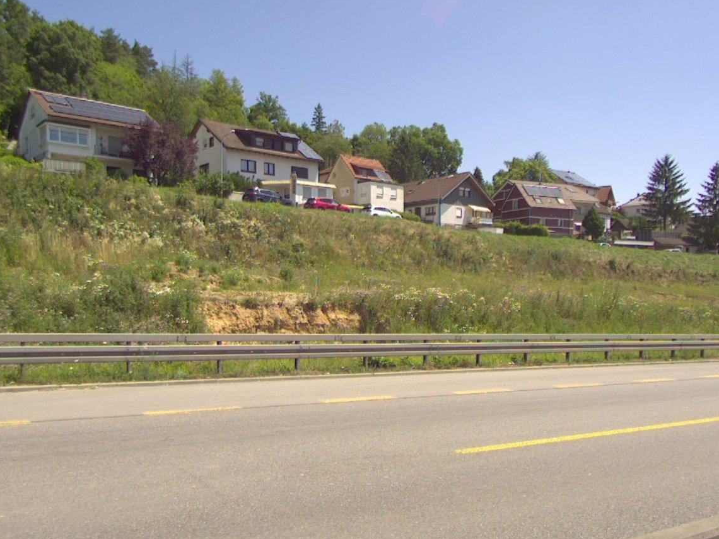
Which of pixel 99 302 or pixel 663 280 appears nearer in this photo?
pixel 99 302

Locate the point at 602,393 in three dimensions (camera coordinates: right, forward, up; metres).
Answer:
(4.49, 12.01, -2.23)

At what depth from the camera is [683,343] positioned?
24.0 m

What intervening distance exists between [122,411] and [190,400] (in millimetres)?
1163

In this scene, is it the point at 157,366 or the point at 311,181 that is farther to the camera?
the point at 311,181

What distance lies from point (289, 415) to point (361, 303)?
46.6 feet

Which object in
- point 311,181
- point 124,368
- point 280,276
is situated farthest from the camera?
point 311,181

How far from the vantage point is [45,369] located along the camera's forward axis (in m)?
10.8

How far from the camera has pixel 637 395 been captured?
11743mm

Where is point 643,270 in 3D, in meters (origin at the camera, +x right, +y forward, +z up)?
(32.40, 75.59, -0.26)

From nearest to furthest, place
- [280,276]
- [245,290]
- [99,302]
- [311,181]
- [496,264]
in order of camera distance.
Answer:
[99,302] < [245,290] < [280,276] < [496,264] < [311,181]

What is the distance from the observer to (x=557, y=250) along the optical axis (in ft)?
211

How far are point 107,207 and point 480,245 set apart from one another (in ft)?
109

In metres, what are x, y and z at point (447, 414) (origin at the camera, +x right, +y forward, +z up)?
(1.23, 8.83, -1.97)

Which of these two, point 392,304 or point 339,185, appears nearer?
point 392,304

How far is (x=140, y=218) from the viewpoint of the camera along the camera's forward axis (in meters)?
32.0

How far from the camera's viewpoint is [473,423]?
8.24 meters

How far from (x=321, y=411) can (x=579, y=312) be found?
2188 centimetres

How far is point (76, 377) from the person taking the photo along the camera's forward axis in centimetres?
1086

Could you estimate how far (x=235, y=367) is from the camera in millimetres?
13068

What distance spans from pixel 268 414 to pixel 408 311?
13.9 metres

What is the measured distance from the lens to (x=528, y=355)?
20.0 m

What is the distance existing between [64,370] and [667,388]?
11.9m
